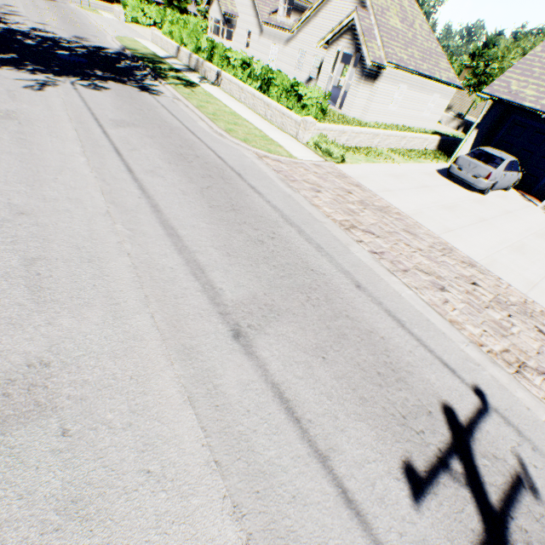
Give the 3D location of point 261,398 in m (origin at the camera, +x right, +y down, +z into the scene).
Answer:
(-0.14, 1.51, 3.27)

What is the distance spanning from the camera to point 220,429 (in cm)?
292

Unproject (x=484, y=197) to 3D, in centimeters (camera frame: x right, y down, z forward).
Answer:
(967, -343, 1240)

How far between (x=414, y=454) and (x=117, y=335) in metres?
3.86

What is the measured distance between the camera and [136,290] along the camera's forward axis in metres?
3.98

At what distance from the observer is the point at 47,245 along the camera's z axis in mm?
4176

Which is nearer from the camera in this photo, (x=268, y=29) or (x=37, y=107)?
(x=37, y=107)

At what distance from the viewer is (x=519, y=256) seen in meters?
8.34

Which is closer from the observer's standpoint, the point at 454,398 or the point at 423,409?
the point at 423,409

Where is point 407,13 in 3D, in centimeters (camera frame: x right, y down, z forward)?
(963, -1850, 1944)

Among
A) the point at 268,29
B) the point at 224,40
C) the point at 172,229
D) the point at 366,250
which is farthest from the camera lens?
the point at 224,40

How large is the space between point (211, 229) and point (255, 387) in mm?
3295

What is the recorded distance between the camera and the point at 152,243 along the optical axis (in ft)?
15.8

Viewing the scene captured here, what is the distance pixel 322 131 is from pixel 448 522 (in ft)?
40.2

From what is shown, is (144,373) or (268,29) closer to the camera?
(144,373)

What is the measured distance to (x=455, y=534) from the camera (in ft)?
8.99

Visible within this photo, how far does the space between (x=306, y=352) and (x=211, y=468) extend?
71.6 inches

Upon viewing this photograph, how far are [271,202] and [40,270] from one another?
15.9 ft

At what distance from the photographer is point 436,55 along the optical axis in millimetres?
21047

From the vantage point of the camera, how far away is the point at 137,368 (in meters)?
3.18

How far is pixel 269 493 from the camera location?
2625 mm

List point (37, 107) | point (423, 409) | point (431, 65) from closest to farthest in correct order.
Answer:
point (423, 409) < point (37, 107) < point (431, 65)

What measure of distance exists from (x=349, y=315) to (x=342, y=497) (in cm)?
253
